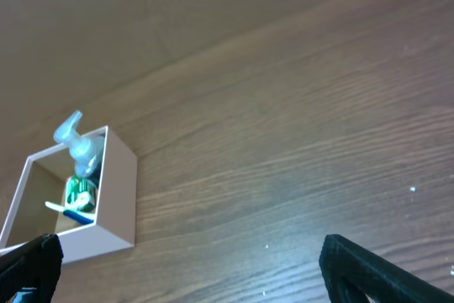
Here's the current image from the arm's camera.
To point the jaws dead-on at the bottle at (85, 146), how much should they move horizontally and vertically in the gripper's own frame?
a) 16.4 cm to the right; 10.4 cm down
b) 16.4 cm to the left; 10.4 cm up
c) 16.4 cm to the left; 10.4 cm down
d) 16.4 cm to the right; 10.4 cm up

c

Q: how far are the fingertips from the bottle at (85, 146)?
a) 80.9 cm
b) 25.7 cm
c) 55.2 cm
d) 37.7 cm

d

